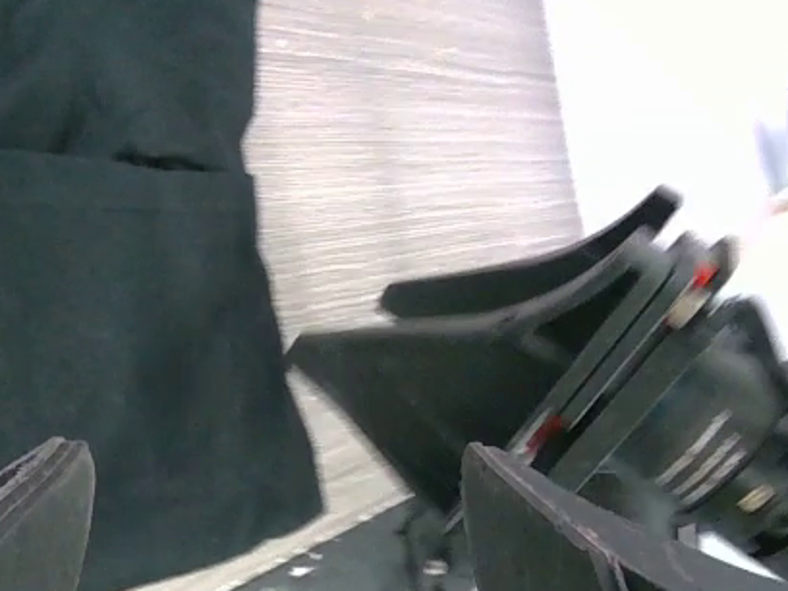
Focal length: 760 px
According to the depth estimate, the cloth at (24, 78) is 32.4 centimetres from the camera.
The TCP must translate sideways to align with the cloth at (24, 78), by 11.1 centimetres left.
